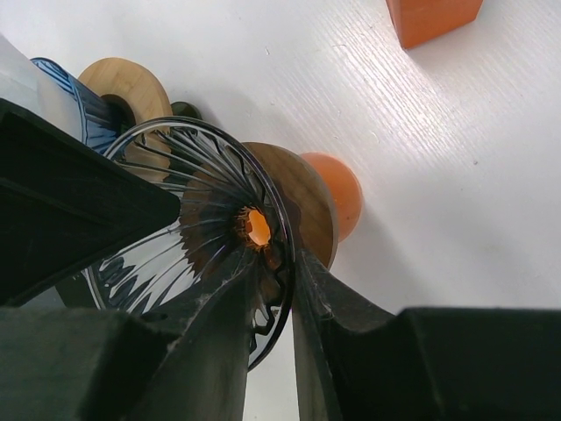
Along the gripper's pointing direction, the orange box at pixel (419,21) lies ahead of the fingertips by 167 mm.
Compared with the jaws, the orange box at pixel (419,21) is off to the right.
